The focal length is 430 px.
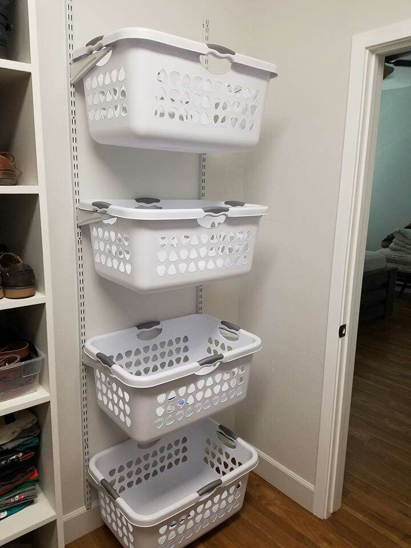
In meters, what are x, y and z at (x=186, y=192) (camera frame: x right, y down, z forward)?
(-0.08, -0.35, 1.85)

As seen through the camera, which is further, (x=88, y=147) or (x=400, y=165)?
(x=400, y=165)

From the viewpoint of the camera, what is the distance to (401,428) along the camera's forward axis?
264 cm

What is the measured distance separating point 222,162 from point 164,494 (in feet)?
4.81

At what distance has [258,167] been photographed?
1982mm

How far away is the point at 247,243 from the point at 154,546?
112 cm

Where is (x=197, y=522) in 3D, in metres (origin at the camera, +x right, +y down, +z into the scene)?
(-0.03, 0.95, 1.63)

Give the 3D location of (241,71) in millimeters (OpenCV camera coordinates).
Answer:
(114, -646, 1372)

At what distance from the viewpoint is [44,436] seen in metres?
1.38

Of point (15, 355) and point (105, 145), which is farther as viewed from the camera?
point (105, 145)

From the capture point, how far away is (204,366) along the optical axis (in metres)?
1.47

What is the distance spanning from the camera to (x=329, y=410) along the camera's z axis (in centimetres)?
179

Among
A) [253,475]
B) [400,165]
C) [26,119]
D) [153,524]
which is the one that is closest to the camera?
[26,119]

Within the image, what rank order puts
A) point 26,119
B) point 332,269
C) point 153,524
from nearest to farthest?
point 26,119, point 153,524, point 332,269

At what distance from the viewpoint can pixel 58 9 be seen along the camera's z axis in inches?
54.6

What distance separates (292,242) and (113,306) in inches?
31.7

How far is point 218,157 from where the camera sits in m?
1.95

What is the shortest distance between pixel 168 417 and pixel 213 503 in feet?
1.62

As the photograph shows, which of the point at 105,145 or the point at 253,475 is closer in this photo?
the point at 105,145

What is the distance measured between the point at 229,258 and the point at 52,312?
61cm

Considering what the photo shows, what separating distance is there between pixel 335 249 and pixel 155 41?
99 centimetres

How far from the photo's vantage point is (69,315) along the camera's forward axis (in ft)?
5.21

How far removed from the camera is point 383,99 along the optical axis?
19.0 feet
